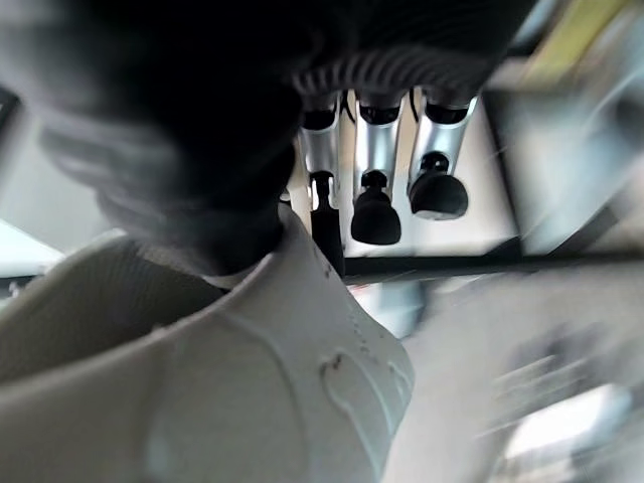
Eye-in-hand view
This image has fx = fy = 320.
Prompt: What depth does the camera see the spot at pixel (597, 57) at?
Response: 28.9 centimeters

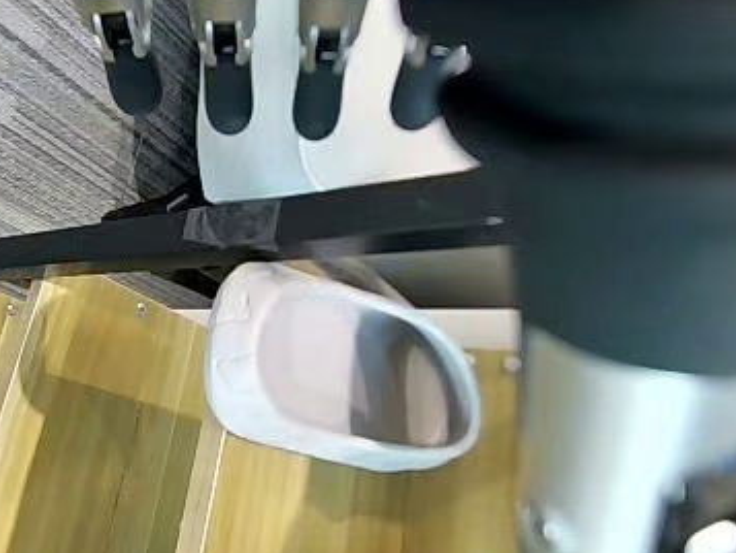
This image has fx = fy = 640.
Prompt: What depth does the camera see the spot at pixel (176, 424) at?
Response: 46.6 centimeters

